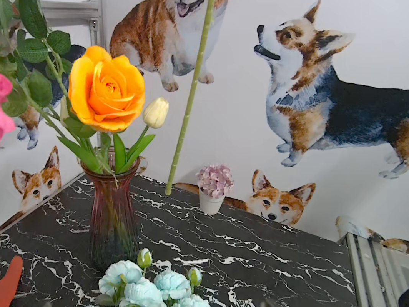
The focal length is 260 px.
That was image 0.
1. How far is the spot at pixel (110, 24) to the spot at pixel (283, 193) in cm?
Around 63.1 cm, point to point.
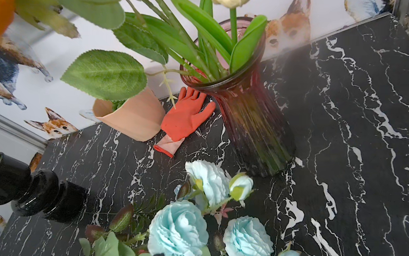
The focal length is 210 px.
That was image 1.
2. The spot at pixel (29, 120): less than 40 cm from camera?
no
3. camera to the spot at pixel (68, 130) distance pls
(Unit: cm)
I'd say 85.0 cm.
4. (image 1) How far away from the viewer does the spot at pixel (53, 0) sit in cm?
Estimated at 14.8 cm.
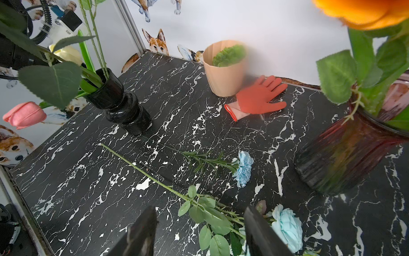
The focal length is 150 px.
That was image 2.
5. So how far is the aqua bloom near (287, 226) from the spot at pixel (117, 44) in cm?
Roughly 89.2 cm in a straight line.
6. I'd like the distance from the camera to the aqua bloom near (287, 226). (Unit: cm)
The depth is 25.6 cm.
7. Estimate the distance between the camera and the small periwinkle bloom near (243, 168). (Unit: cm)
The camera is 34.8 cm from the small periwinkle bloom near (243, 168).
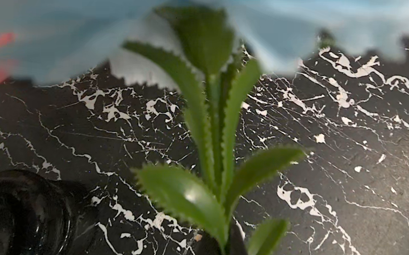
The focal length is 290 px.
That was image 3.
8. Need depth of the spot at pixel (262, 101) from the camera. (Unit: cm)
I'd estimate 36.0 cm.
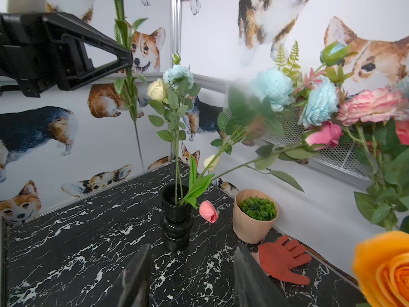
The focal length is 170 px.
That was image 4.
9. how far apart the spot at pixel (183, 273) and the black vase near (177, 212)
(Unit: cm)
Around 17.0 cm, point to point.
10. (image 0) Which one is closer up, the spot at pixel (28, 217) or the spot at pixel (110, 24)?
The spot at pixel (28, 217) is the nearer one.
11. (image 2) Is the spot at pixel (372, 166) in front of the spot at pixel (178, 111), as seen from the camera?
yes
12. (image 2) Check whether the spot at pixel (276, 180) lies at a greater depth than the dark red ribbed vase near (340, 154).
yes
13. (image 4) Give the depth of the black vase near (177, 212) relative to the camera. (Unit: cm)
45.0 cm from the camera.
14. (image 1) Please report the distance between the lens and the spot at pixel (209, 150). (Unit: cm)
Its depth is about 44.9 cm.
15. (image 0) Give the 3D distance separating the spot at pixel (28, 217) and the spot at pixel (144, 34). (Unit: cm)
Approximately 52.1 cm.
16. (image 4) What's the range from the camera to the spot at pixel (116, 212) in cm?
Maybe 61.7 cm.
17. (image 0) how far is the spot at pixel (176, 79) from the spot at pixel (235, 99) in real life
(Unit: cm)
My estimate is 16.1 cm.
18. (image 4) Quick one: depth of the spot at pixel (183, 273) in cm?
It's about 47.5 cm away.
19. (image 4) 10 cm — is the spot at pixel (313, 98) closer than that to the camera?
no
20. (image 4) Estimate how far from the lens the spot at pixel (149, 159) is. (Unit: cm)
That's 90.1 cm.
